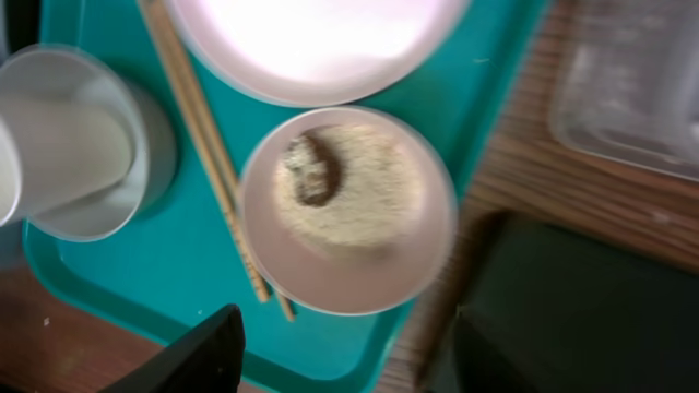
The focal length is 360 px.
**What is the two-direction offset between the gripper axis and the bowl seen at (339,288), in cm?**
0.5cm to the left, 7.8cm down

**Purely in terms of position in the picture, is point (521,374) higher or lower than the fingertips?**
lower

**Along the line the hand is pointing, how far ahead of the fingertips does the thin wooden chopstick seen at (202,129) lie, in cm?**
~16.9cm

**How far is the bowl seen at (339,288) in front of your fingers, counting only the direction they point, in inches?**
~4.3in

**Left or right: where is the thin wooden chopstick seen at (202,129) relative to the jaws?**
left

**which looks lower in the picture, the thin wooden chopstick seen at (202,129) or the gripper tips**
the gripper tips

